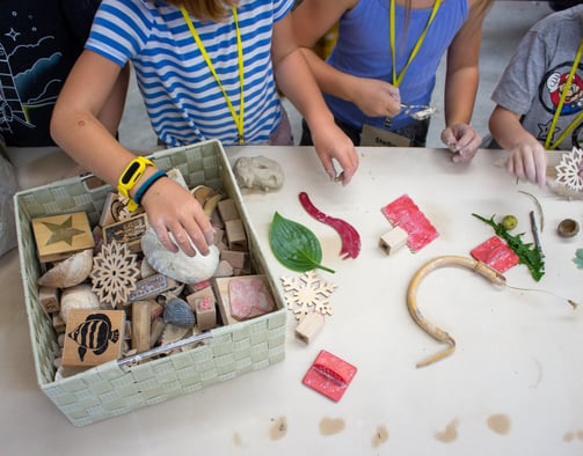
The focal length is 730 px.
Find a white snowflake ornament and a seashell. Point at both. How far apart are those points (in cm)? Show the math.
White snowflake ornament: at (115, 273), depth ≈ 91.4 cm
Seashell: at (179, 260), depth ≈ 90.1 cm
Gap across the image ≈ 8.4 cm
Depth gap = 91.4 - 90.1 = 1.3 cm
Total distance = √(gap across the image² + depth gap²) = √(8.4² + 1.3²) = 8.5 cm
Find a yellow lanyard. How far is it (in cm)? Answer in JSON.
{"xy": [217, 76], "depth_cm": 109.8}
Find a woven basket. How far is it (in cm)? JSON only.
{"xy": [159, 372], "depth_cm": 83.0}
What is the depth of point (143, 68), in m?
1.070
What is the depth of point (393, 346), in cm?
93.8
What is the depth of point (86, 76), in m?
0.954
